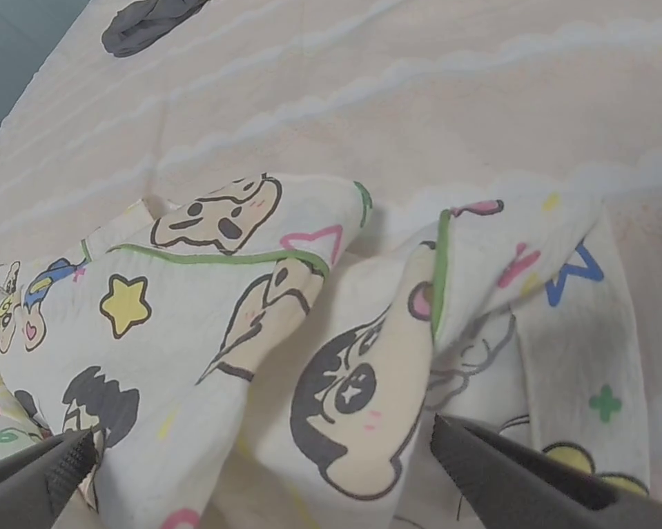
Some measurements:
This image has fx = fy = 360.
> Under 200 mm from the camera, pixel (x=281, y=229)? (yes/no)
yes
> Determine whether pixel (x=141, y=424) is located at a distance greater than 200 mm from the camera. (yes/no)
no
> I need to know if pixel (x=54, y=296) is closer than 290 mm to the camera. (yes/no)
yes
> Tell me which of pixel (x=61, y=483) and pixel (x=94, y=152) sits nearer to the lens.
That's pixel (x=61, y=483).
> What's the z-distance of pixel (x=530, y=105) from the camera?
129 mm, roughly.
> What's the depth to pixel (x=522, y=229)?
That's 80 mm.
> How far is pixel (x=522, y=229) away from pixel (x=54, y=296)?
Estimated: 166 mm.
